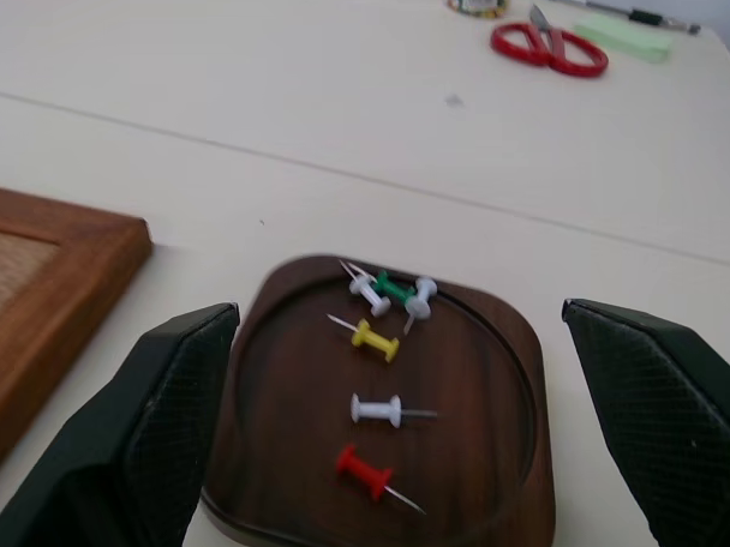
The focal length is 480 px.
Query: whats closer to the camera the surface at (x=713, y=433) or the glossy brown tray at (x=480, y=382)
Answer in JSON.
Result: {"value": "surface at (x=713, y=433)"}
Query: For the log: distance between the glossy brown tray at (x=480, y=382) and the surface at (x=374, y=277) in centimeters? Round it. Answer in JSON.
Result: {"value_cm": 5}
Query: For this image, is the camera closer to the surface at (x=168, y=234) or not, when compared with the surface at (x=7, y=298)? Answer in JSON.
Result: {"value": false}
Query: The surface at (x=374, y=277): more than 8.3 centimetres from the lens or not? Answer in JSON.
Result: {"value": true}
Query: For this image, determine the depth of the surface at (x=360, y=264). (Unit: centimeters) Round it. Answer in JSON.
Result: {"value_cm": 18}
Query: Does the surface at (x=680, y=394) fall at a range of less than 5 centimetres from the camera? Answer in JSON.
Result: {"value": false}
